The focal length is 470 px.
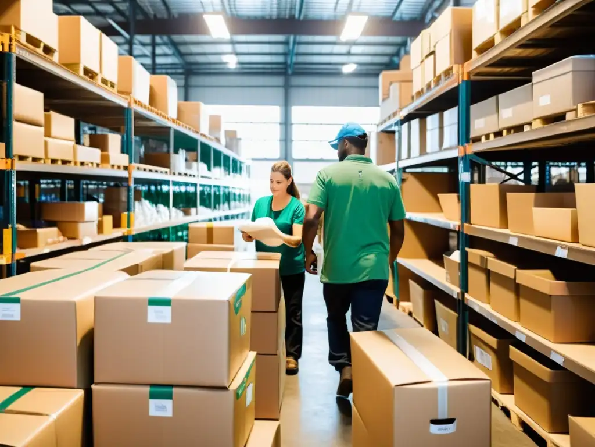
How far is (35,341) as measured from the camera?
1.76 m

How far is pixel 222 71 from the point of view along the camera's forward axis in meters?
18.7

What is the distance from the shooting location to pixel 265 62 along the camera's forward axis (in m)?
18.1

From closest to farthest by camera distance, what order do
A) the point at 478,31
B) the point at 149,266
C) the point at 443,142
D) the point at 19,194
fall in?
the point at 149,266 < the point at 478,31 < the point at 443,142 < the point at 19,194

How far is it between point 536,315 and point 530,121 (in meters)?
1.31

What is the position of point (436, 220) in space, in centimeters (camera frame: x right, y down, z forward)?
(140, -3, 472)

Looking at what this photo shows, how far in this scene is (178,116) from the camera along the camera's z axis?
26.5 ft

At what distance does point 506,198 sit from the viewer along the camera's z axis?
11.8 ft

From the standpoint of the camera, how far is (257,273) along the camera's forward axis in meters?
2.94

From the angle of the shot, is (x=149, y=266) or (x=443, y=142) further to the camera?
(x=443, y=142)

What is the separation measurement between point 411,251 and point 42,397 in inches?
198

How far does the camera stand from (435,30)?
471cm

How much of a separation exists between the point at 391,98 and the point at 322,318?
10.6 feet

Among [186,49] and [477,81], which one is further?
[186,49]

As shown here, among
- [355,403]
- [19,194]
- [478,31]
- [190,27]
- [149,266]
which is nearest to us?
[355,403]

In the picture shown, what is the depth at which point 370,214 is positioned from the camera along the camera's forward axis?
316 cm

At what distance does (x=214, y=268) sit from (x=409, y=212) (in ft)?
11.5

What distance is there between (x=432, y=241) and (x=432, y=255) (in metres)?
0.18

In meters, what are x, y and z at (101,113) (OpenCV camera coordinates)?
(-2.50, -1.40, 5.98)

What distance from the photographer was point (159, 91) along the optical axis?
656 centimetres

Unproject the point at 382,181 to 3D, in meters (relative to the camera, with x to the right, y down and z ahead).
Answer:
(0.58, -0.28, 3.20)

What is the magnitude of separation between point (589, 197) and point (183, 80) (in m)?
18.2

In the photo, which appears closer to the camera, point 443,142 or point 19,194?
point 443,142
